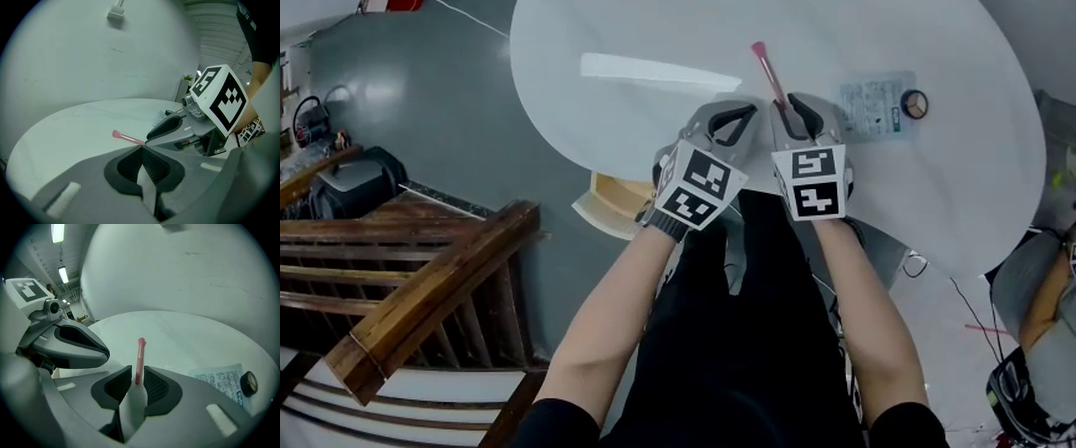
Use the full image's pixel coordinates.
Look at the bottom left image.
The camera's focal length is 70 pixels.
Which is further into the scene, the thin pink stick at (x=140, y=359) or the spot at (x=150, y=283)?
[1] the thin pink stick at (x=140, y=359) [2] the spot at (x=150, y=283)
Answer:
2
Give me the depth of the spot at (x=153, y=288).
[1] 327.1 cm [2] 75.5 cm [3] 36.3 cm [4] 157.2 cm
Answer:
3
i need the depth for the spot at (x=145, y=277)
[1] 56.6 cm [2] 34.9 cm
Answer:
2
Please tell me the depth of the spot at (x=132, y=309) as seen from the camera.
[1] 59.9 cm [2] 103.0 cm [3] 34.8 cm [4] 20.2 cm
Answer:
1
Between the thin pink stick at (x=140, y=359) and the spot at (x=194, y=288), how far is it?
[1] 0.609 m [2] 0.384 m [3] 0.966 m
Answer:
2
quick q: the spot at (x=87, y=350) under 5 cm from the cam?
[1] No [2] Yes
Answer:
1
